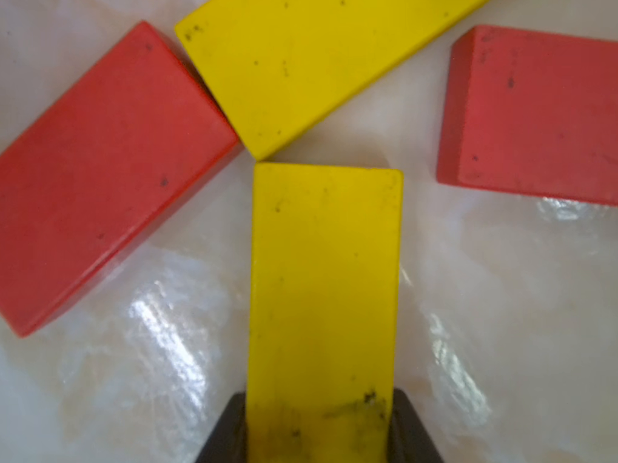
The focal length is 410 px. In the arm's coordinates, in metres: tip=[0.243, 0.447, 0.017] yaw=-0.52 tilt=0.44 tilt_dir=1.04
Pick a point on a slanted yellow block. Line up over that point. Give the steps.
Slanted yellow block: pixel (325, 286)
Spot straight below the gripper: (314, 416)
Error right in the picture ≈ 0.002 m
Error up in the picture ≈ 0.031 m
Picture right, in the arm's axes = (cos(yaw), sin(yaw)) = (cos(-0.52), sin(-0.52)) = (0.868, -0.497)
Picture up, in the arm's axes = (-sin(yaw), cos(yaw)) = (0.497, 0.868)
Move = error right * picture right + error up * picture up = 0.002 * (0.868, -0.497) + 0.031 * (0.497, 0.868) = (0.017, 0.026) m
New position = tip + move = (0.243, 0.447) + (0.017, 0.026) = (0.260, 0.473) m
Distance to move = sqrt(0.017^2 + 0.026^2) = 0.031 m
Lined up before moving (within 0.02 m)? 0.031 >= 0.02, so no
